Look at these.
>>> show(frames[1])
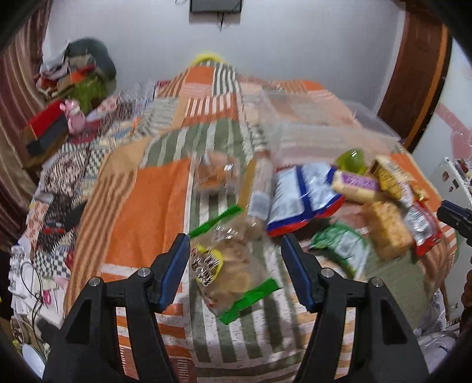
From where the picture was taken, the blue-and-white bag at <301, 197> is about 17.4 centimeters away.
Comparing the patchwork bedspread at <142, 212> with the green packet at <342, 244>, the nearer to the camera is the green packet.
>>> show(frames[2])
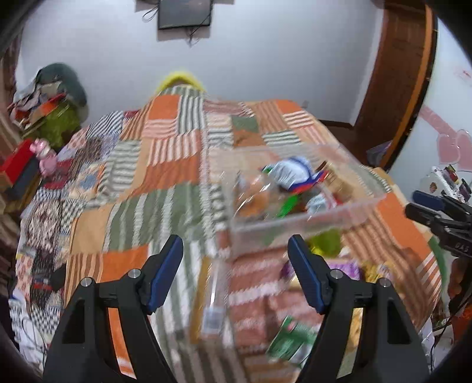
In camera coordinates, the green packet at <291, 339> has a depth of 13.6 centimeters.
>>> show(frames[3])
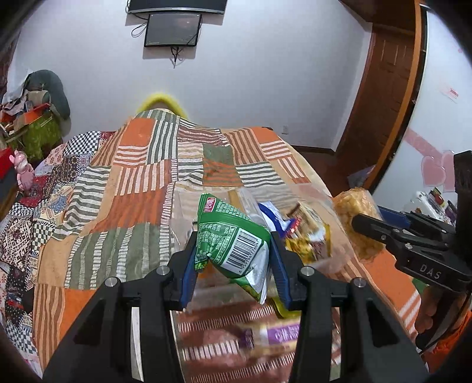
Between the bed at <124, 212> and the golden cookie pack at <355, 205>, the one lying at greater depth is the bed.
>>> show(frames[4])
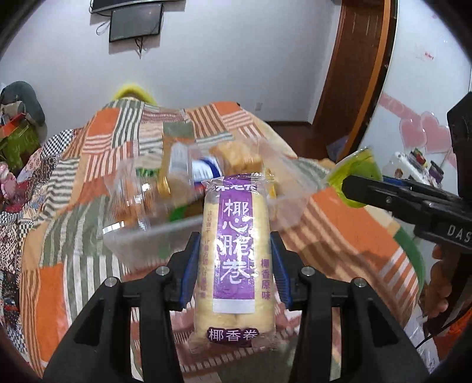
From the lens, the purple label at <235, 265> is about 9.2 centimeters away.
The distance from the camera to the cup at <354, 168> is 11.6 centimeters.
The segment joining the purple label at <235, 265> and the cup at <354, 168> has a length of 11.0 centimeters.
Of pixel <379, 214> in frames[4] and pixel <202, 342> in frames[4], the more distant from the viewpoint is pixel <379, 214> in frames[4].
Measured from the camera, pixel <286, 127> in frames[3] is 179.7 centimeters away.
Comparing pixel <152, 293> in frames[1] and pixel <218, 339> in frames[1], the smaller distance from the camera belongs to pixel <152, 293> in frames[1].
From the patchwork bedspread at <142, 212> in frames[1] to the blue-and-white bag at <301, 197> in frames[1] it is 20.3 centimeters.
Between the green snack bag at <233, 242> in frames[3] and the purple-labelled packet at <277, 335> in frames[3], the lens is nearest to the green snack bag.
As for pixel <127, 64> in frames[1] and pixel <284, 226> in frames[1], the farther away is pixel <127, 64> in frames[1].
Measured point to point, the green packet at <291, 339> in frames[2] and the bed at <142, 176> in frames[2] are 48.0 centimeters apart.
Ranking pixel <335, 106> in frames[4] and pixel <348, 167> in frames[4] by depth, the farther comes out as pixel <335, 106> in frames[4].
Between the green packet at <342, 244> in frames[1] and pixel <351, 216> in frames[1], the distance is 6.9 centimeters.
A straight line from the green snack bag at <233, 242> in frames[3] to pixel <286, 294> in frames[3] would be 4.3 centimeters long.
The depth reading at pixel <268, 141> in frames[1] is 29.6 centimeters.
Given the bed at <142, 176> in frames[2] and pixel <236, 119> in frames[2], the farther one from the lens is pixel <236, 119> in frames[2].
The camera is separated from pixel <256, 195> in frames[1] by 20.3 centimeters.
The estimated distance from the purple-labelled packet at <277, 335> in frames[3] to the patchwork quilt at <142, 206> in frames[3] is 33.2 centimeters.
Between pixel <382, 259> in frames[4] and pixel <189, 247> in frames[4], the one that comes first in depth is pixel <189, 247> in frames[4].
